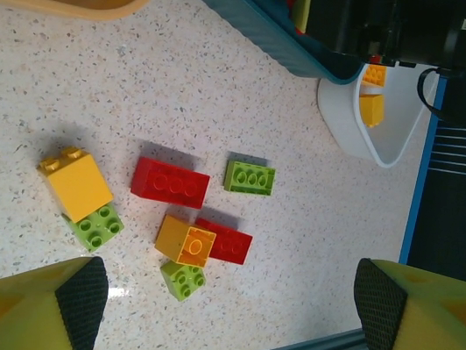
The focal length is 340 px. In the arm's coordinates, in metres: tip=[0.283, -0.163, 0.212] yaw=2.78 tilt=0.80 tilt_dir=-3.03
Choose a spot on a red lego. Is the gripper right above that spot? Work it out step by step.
Red lego: pixel (162, 182)
Where the gripper would land: (54, 176)
Error right in the picture ≈ 0.084 m
Error up in the picture ≈ -0.018 m
Picture right, in the arm's axes = (cos(yaw), sin(yaw)) = (cos(2.78), sin(2.78)) = (-0.935, 0.354)
Picture up, in the arm's axes = (-sin(yaw), cos(yaw)) = (-0.354, -0.935)
Move = error right × picture right + error up × picture up = 0.084 × (-0.935, 0.354) + (-0.018) × (-0.354, -0.935) = (-0.072, 0.047) m
Goal = tip + move = (0.283, -0.163) + (-0.072, 0.047) = (0.211, -0.116) m
Length of the move = √((-0.072)² + 0.047²) = 0.086 m
Lined up (within 0.02 m)? 0.086 ≥ 0.02, so no
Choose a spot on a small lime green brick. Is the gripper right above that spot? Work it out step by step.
Small lime green brick: pixel (184, 280)
Where the gripper would land: (54, 176)
Error right in the picture ≈ 0.104 m
Error up in the picture ≈ -0.112 m
Picture right, in the arm's axes = (cos(yaw), sin(yaw)) = (cos(2.78), sin(2.78)) = (-0.935, 0.354)
Picture up, in the arm's axes = (-sin(yaw), cos(yaw)) = (-0.354, -0.935)
Move = error right × picture right + error up × picture up = 0.104 × (-0.935, 0.354) + (-0.112) × (-0.354, -0.935) = (-0.058, 0.142) m
Goal = tip + move = (0.283, -0.163) + (-0.058, 0.142) = (0.225, -0.021) m
Length of the move = √((-0.058)² + 0.142²) = 0.153 m
Lined up (within 0.02 m)? 0.153 ≥ 0.02, so no
